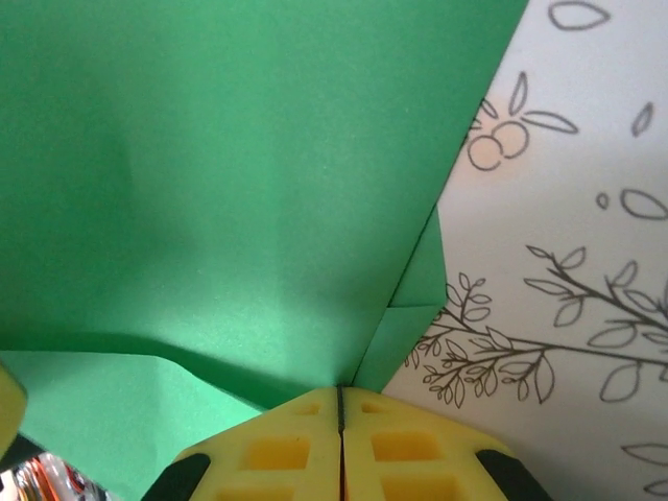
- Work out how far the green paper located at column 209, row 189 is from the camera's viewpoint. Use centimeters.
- It's about 9 centimeters away.
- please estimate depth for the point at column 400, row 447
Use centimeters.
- Roughly 7 centimeters.
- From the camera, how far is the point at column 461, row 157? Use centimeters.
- It's 6 centimeters away.
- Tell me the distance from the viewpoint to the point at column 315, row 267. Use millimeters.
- I'd estimate 81 millimeters.
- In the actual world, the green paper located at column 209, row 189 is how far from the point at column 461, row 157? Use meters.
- It's about 0.05 meters.
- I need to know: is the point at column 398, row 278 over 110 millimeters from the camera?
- no
